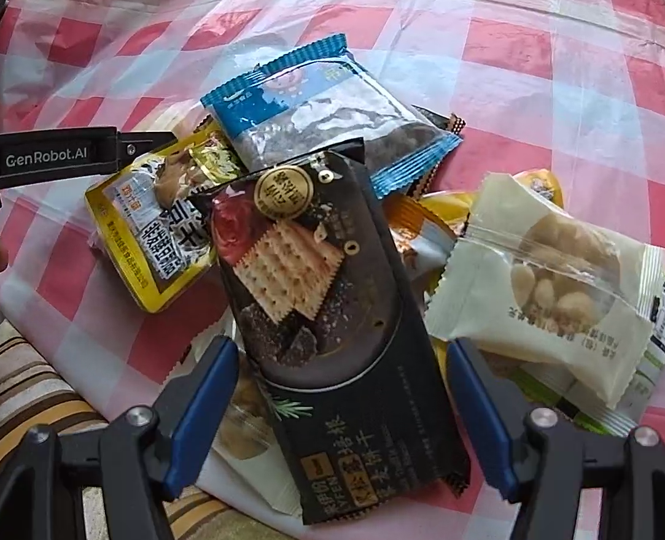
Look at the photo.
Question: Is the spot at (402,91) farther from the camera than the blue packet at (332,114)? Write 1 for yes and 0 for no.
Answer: 1

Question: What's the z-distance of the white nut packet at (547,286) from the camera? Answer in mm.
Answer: 110

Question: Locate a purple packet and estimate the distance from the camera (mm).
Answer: Not in frame

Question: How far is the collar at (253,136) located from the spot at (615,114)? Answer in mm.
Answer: Not visible

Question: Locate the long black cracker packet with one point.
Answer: (320,304)

